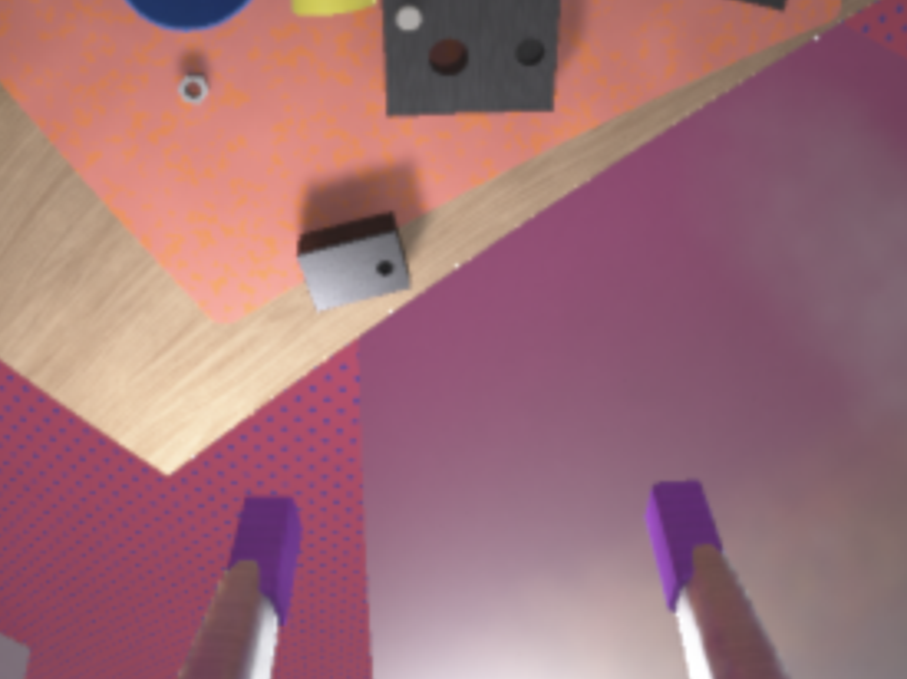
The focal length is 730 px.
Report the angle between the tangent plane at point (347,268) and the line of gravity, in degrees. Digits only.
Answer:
90
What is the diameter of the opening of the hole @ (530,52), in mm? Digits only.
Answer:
20
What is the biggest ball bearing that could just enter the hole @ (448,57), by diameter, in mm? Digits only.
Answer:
27
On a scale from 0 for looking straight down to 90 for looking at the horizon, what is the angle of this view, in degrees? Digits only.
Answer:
39
